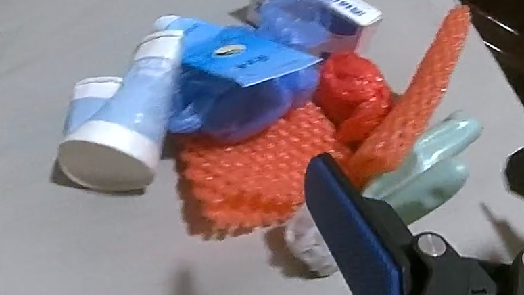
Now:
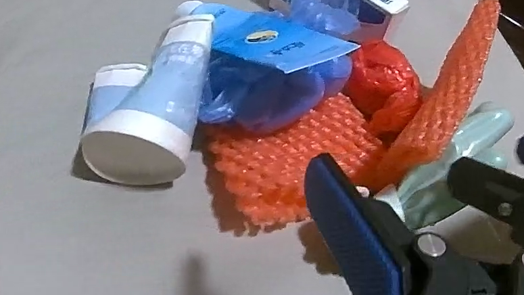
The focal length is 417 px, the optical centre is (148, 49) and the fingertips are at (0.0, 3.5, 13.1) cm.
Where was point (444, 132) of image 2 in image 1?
[404, 142]
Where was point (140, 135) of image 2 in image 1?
[111, 144]
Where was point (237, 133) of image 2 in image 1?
[206, 142]
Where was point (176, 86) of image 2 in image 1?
[145, 99]
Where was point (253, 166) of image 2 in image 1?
[219, 174]
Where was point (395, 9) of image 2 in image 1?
[366, 21]
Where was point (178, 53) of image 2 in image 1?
[148, 67]
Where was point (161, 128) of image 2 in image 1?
[130, 138]
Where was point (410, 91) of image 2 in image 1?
[378, 101]
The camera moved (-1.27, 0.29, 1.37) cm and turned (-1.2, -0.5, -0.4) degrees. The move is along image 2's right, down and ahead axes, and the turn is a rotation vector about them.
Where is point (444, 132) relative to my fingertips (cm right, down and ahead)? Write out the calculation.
In image 1: (404, 142)
Lens distortion: too large to triangulate
Estimated depth ≈ 14.6 cm
Right of the camera ≈ 13.0 cm
Down from the camera ≈ 3.6 cm
Offset = (right, down, depth) - fingertips = (13.0, 3.6, 14.6) - (0.0, 3.5, 13.1) = (13.0, 0.1, 1.5) cm
Between the fingers? no
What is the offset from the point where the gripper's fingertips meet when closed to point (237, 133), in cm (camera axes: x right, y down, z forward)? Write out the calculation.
In image 1: (206, 142)
Lens distortion: small
Corrected for the turn = (206, 142) rotated by (1.2, 0.5, 0.4) degrees = (209, 133)
Shift in x = 209 - 237 = -28 px
Pixels from centre = 209 - 148 = 61 px
Depth = (focal length · move right - pixels from centre · move ahead) / shift = (417 · (-1.27) - 61 · 1.37) / (-28) = (-529.59 - 83.57) / (-28) = -613.16 / (-28) = 21.9 cm
Right of the camera ≈ 4.8 cm
Down from the camera ≈ 4.5 cm
Offset = (right, down, depth) - fingertips = (4.8, 4.5, 21.9) - (0.0, 3.5, 13.1) = (4.8, 1.0, 8.8) cm
Between the fingers? no
